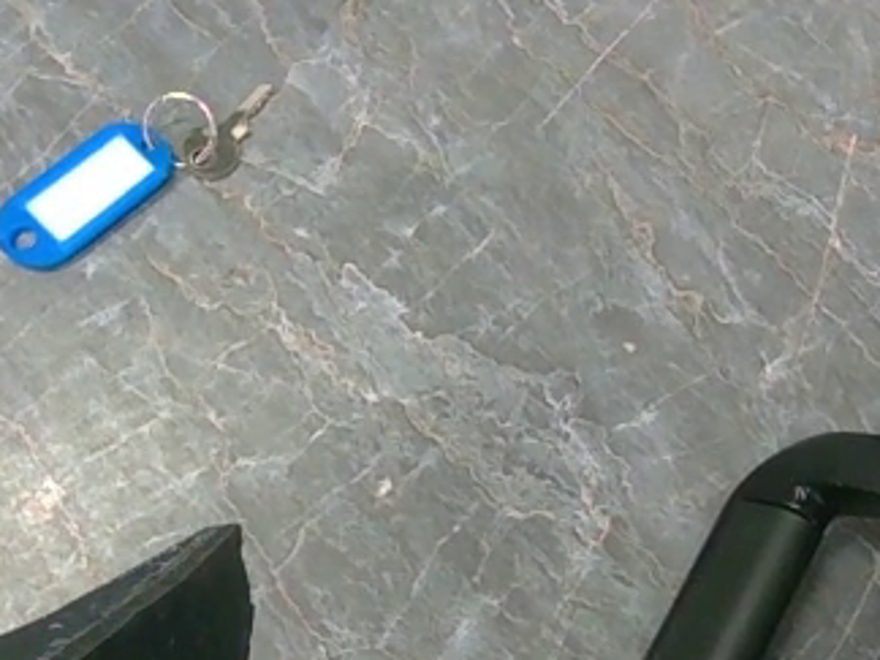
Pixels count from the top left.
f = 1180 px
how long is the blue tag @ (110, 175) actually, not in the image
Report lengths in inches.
It measures roughly 1.9 in.
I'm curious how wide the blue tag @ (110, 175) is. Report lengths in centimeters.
Around 2.3 cm, I'd say.
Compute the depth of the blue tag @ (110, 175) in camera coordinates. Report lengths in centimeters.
Estimated at 29.6 cm.
